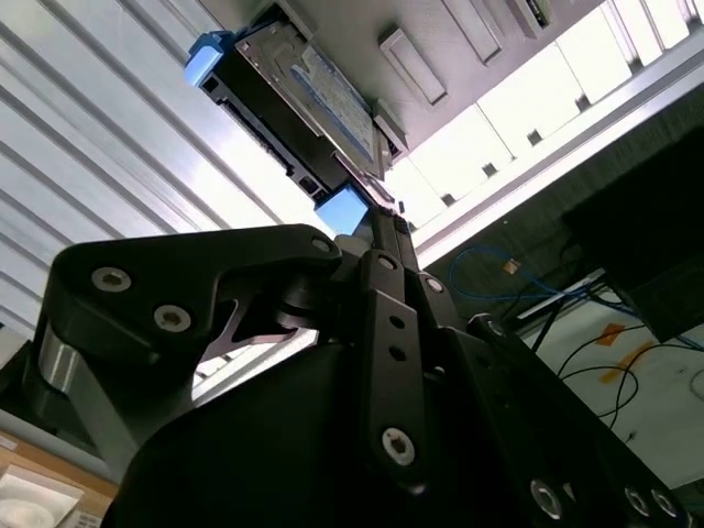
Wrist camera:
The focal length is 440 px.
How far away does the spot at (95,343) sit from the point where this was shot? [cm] 7.1
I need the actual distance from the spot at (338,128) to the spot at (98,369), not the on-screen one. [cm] 15.5
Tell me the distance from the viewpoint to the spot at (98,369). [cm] 7.2
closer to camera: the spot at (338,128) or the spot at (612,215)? spot at (338,128)
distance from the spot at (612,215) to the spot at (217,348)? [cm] 134.2
